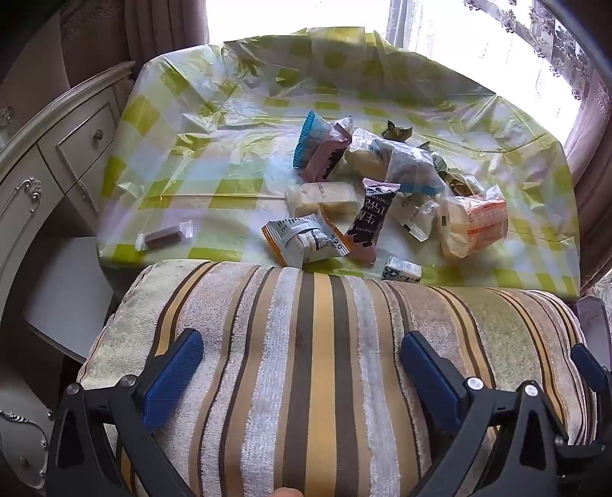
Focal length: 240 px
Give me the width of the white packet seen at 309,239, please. ~1.6 inches
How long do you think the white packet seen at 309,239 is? ~2.4 inches
